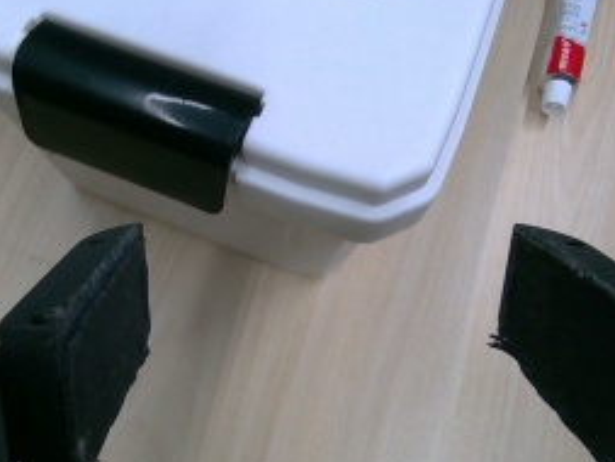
Query: What is the true 3D distance from the black latch at (122,113) to the white lid at (557,96)? Round it.
Result: About 26 cm
Query: How much does the black latch at (122,113) measure along its longest side? Round it.
Result: About 6 cm
Query: What's nearer the camera in this picture, the white lid at (557,96) or the black latch at (122,113)?
Result: The black latch
